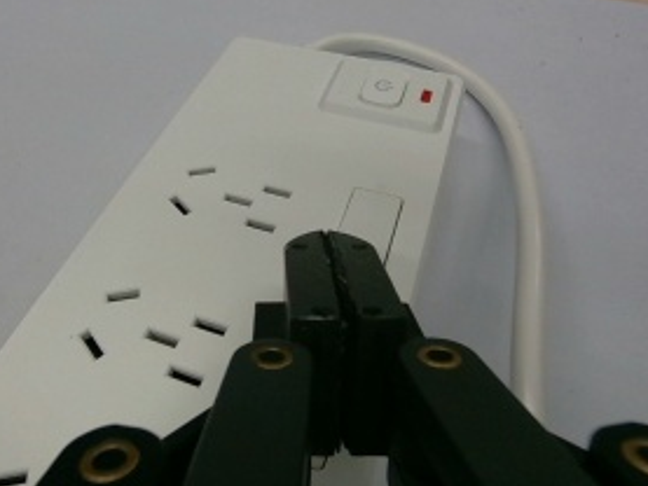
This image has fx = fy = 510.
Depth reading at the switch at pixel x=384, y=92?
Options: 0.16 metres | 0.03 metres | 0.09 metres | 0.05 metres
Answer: 0.16 metres
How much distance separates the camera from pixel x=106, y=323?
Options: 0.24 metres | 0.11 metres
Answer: 0.11 metres
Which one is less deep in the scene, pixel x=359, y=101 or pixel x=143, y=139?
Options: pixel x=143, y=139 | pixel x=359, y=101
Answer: pixel x=359, y=101
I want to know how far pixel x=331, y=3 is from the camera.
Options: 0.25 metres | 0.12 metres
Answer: 0.25 metres
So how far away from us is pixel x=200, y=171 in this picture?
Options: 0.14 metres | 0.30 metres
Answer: 0.14 metres
